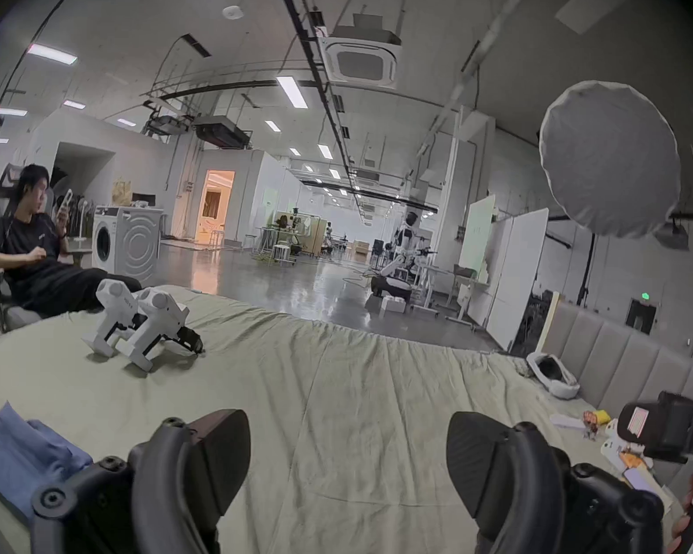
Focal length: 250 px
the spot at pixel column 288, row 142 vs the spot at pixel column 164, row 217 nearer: spot at pixel column 164, row 217
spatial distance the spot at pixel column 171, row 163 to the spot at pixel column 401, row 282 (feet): 22.5
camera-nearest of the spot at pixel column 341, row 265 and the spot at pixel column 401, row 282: spot at pixel column 401, row 282
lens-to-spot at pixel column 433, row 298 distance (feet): 16.5
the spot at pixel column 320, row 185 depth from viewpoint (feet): 23.6
